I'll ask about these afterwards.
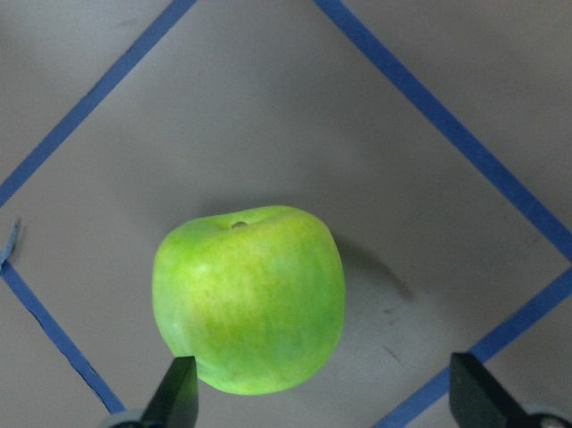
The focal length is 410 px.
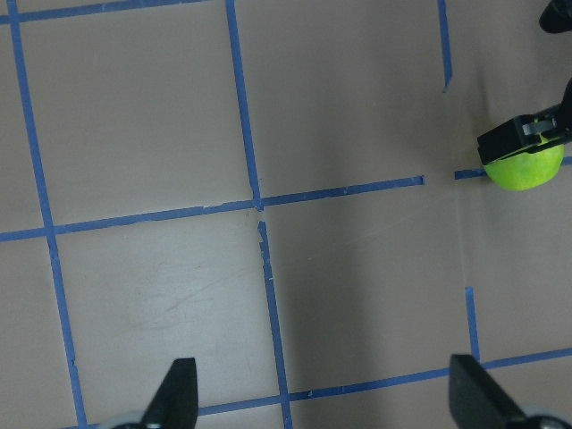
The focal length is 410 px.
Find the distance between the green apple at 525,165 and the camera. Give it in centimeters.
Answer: The camera sees the green apple at 525,165 at a depth of 42.7 centimetres.
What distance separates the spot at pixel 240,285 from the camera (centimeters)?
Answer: The distance between the camera and the spot at pixel 240,285 comes out to 48.7 centimetres.
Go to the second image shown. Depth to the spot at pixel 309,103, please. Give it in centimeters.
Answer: The photo places the spot at pixel 309,103 at a depth of 47.7 centimetres.
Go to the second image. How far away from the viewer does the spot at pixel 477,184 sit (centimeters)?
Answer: The distance between the camera and the spot at pixel 477,184 comes out to 49.5 centimetres.
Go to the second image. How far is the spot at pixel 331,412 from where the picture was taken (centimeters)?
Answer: From the look of it, the spot at pixel 331,412 is 50.3 centimetres from the camera.
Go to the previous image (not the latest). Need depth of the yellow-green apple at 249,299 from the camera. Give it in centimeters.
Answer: The depth of the yellow-green apple at 249,299 is 14.5 centimetres.
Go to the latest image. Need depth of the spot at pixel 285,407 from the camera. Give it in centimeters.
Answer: The distance from the camera to the spot at pixel 285,407 is 50.0 centimetres.
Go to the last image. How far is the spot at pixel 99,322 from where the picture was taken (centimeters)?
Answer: The estimated depth of the spot at pixel 99,322 from the camera is 48.0 centimetres.
